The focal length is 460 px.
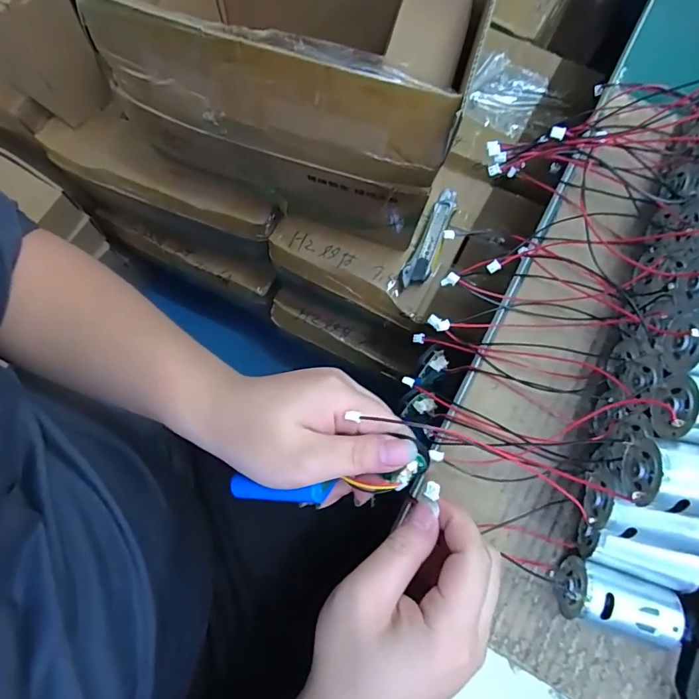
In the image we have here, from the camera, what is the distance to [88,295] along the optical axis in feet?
1.044

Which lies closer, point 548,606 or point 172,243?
point 548,606

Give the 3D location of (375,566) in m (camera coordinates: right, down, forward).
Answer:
(0.013, 0.112, 0.239)

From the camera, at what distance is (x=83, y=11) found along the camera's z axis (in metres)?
0.402

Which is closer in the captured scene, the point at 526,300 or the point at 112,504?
the point at 112,504

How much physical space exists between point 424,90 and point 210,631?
1.667 ft

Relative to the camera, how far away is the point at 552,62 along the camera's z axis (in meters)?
0.685

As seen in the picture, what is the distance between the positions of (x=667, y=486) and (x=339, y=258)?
47.3 centimetres

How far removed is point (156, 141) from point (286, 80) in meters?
0.235

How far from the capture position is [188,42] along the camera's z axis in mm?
391

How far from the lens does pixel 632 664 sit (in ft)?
0.936

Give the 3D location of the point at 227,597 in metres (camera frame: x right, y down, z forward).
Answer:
(-0.116, 0.236, 0.442)

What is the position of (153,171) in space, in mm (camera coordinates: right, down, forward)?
(-269, -244, 636)

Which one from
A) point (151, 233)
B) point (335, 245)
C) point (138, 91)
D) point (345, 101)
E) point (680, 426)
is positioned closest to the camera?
point (680, 426)

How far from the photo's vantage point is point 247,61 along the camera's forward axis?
15.33 inches

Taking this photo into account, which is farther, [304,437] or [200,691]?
[200,691]

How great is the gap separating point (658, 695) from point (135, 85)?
0.637 metres

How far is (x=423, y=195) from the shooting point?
1.595ft

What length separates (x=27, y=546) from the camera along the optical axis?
9.36 inches

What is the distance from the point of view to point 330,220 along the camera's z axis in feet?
1.984

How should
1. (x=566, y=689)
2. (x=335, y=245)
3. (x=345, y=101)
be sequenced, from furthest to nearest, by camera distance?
(x=335, y=245) > (x=345, y=101) > (x=566, y=689)

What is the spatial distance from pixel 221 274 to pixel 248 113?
41.3 cm

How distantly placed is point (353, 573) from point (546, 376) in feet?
0.602
